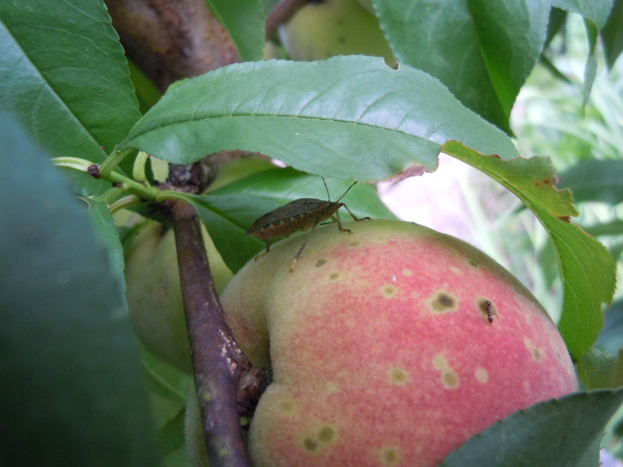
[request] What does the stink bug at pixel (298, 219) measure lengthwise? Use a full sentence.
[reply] From one end to the other, the stink bug at pixel (298, 219) is roughly 1.8 cm.
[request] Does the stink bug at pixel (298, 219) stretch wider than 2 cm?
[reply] no
